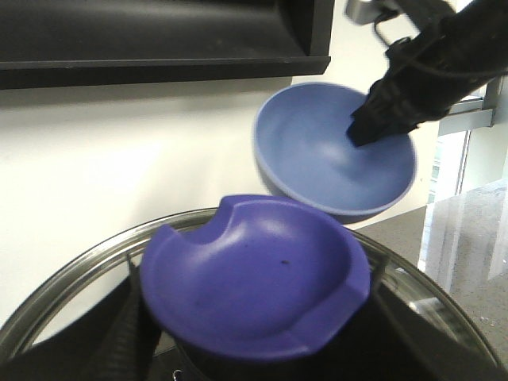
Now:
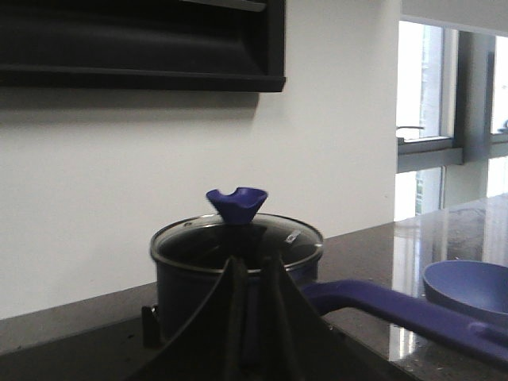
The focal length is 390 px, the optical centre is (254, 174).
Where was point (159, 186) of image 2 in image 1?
[178, 188]
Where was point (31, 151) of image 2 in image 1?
[24, 157]
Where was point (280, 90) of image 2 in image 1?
[323, 72]
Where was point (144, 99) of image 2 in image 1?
[159, 86]
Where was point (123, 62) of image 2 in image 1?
[134, 46]
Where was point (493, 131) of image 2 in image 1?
out of view
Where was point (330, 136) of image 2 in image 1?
hidden
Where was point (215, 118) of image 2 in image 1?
[242, 104]
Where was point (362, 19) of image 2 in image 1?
out of view
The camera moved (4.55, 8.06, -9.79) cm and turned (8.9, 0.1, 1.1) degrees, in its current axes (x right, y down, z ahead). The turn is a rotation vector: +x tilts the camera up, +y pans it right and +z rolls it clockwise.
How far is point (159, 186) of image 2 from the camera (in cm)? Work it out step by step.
Match in image 1: (178, 188)
Lens distortion: small
Corrected for the turn = (178, 188) rotated by (-8.9, -0.1, -1.1) degrees = (177, 251)
Shift in y = 251 − 186 = 65 px
Pixels from centre = 251 − 174 = 77 px
Depth = (focal length × move down − pixels from centre × move ahead) ÷ shift = (390 × 8.06 − 77 × (-9.79)) ÷ 65 = (3143.4 − (-753.83)) ÷ 65 = 3897.23 ÷ 65 = 60.0 cm
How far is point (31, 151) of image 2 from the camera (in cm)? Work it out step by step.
Match in image 1: (24, 157)
Lens distortion: small
Corrected for the turn = (24, 157) rotated by (-8.9, -0.1, -1.1) degrees = (22, 222)
Shift in y = 222 − 151 = 71 px
Pixels from centre = 222 − 174 = 48 px
Depth = (focal length × move down − pixels from centre × move ahead) ÷ shift = (390 × 8.06 − 48 × (-9.79)) ÷ 71 = (3143.4 − (-469.92)) ÷ 71 = 3613.32 ÷ 71 = 50.9 cm
